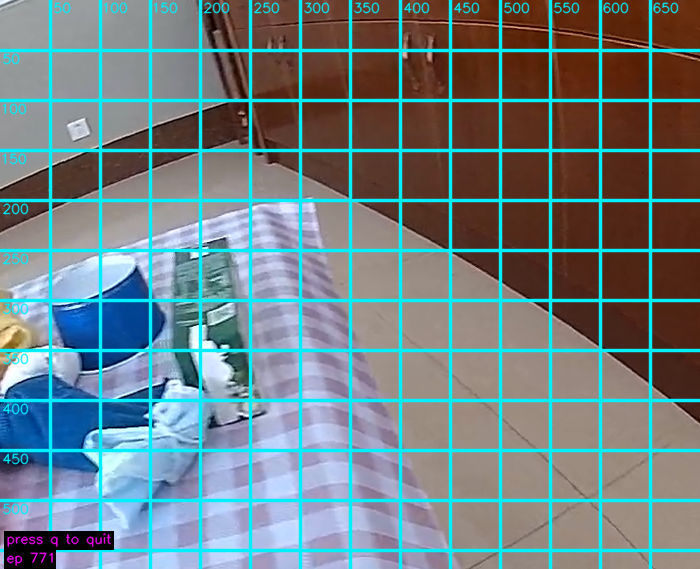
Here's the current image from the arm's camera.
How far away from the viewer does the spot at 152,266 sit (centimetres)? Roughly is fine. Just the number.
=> 53
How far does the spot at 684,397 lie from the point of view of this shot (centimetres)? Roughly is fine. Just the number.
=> 90
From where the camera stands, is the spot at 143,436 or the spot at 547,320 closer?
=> spot at 143,436
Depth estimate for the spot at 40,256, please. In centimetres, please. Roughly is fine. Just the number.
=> 202
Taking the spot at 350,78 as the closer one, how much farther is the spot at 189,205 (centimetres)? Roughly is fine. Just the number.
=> 58
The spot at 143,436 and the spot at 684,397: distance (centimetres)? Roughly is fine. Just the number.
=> 91
